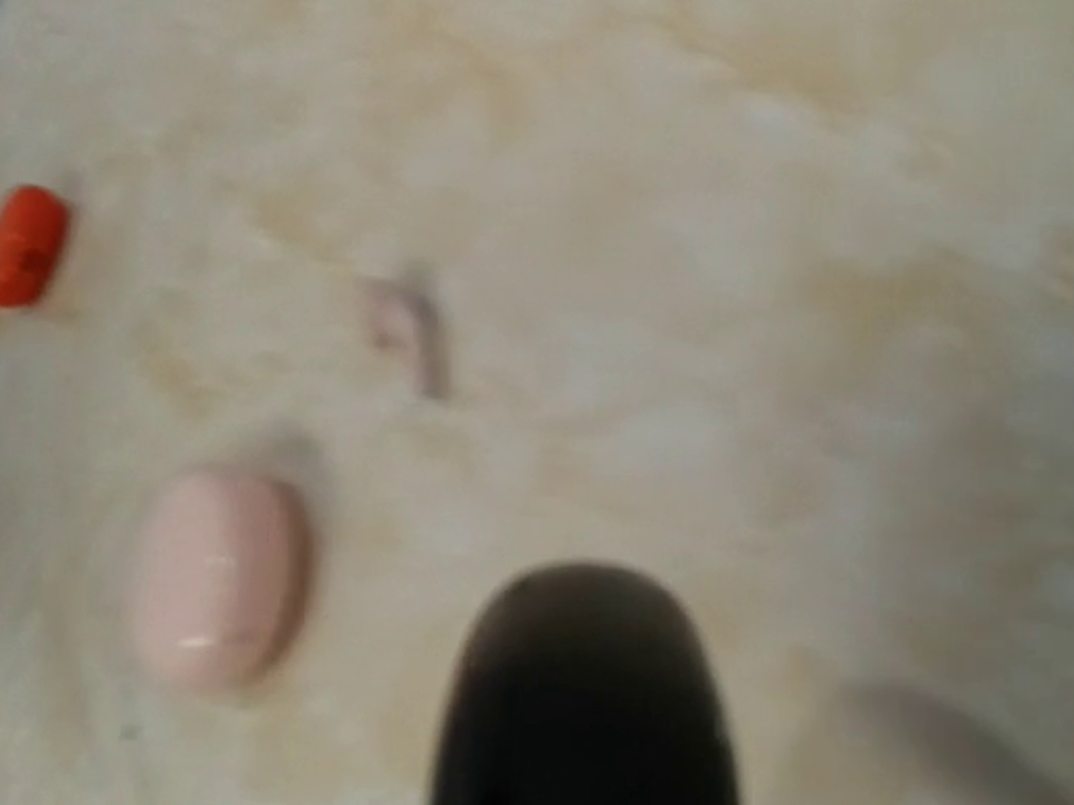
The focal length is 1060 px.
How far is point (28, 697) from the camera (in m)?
0.291
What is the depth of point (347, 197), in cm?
24.2
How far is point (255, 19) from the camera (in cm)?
31.4
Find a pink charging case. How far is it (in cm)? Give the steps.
Position in the image: (217, 587)
Opposite edges: (196, 689), (239, 472)
Size in the image = √((239 - 196)² + (689 - 472)²) = 221 px
Physical size ≈ 4.5 cm
Distance = focal length × physical size / size in the image = 1060 × 4.5 / 221 = 21.6 cm
